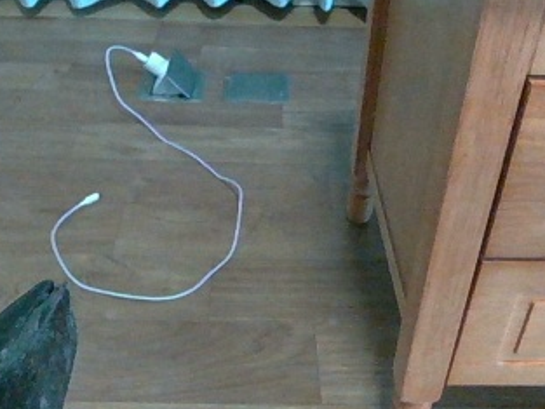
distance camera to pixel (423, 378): 61 cm
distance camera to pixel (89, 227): 97 cm
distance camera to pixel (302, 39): 153 cm
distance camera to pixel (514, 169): 47 cm
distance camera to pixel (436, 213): 50 cm
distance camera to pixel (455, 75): 46 cm
